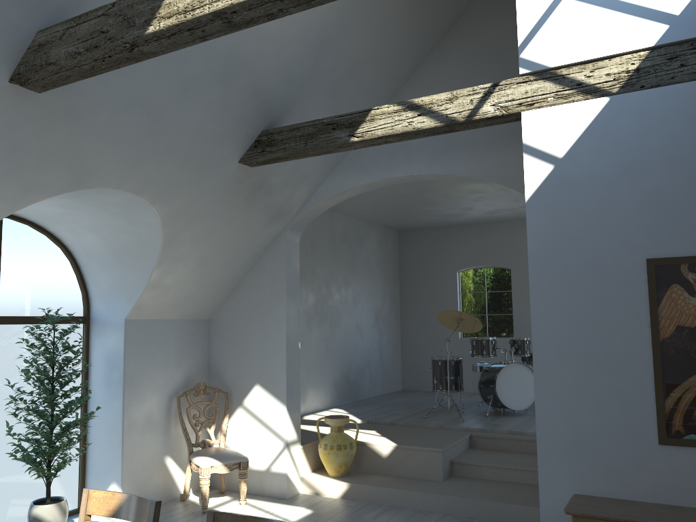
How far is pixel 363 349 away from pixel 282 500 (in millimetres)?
4060

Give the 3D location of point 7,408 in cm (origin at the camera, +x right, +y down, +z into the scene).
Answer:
(-281, 122, 498)

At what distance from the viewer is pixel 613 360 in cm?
353

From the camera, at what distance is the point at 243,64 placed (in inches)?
170

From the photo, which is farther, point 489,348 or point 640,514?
point 489,348

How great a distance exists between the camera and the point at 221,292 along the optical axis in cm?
643

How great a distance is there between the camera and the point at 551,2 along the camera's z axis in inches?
153

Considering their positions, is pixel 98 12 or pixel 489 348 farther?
pixel 489 348

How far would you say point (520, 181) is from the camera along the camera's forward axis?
5.15 metres

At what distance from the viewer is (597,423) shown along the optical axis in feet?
11.6

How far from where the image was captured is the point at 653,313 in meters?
3.44

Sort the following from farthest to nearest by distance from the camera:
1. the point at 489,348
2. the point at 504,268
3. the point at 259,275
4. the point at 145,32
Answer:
1. the point at 504,268
2. the point at 489,348
3. the point at 259,275
4. the point at 145,32

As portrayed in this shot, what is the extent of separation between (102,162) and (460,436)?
4653 mm

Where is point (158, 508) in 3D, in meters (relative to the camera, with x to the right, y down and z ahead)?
(-0.80, 1.05, 2.55)

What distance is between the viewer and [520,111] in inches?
155

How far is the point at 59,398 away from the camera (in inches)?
205

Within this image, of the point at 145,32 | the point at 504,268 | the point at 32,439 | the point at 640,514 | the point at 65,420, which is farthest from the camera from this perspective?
the point at 504,268

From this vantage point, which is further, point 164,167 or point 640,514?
point 164,167

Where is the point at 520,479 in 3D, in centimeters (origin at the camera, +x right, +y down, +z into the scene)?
(169, 214, 590)

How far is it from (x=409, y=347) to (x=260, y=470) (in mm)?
5288

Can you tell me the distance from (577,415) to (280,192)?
11.0 feet

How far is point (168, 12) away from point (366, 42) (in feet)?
8.27

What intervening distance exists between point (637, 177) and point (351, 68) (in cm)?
255
